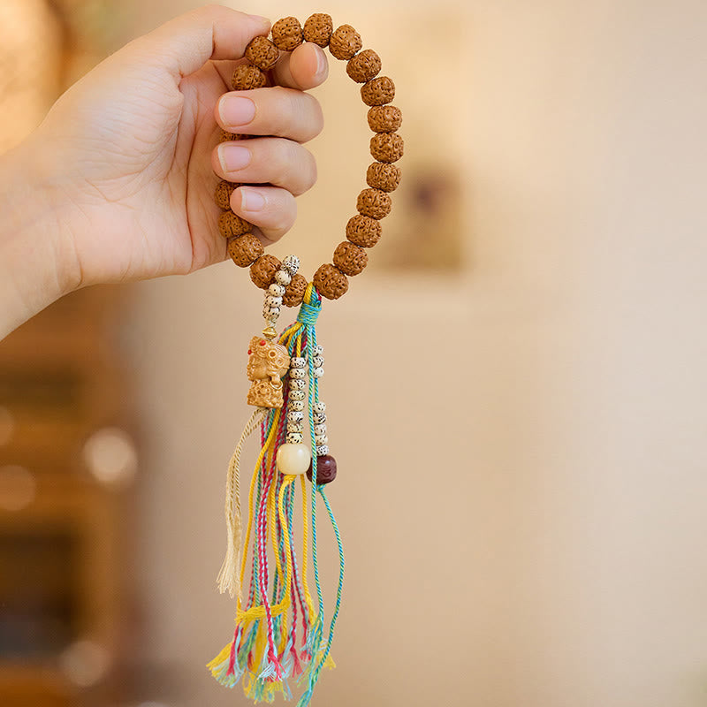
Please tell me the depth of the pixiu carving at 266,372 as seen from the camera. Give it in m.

0.368

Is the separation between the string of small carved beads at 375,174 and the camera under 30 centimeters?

No.

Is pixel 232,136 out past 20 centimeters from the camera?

Yes.

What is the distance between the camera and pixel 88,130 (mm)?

385

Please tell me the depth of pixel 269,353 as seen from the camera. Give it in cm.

36.8

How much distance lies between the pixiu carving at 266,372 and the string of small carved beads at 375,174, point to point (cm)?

7.5

